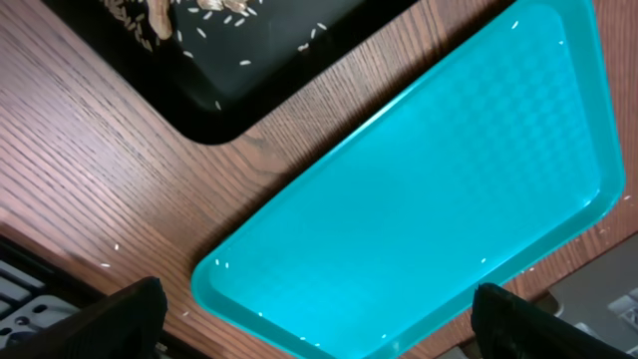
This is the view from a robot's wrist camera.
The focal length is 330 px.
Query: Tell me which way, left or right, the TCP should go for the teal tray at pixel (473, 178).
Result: right
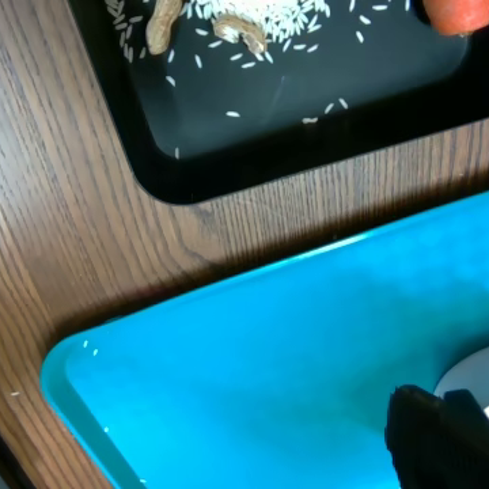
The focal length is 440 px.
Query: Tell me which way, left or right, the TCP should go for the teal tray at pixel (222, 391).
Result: right
